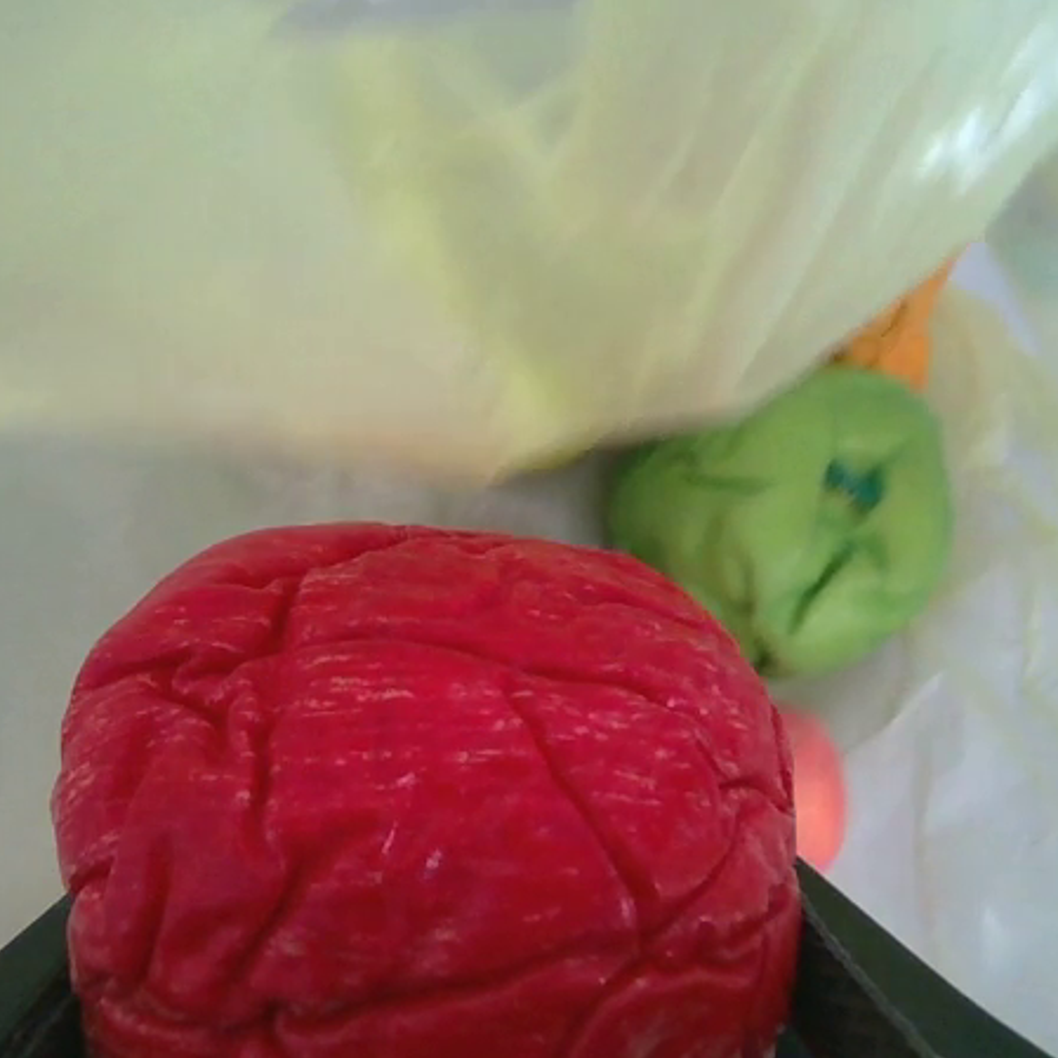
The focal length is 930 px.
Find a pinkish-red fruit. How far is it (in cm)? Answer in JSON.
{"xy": [818, 785], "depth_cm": 19.0}
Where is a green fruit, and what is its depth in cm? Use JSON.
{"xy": [781, 517], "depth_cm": 17.4}
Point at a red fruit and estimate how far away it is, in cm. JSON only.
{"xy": [427, 804], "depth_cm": 6.6}
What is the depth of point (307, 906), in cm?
6.2
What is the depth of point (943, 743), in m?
0.258
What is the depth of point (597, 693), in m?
0.073
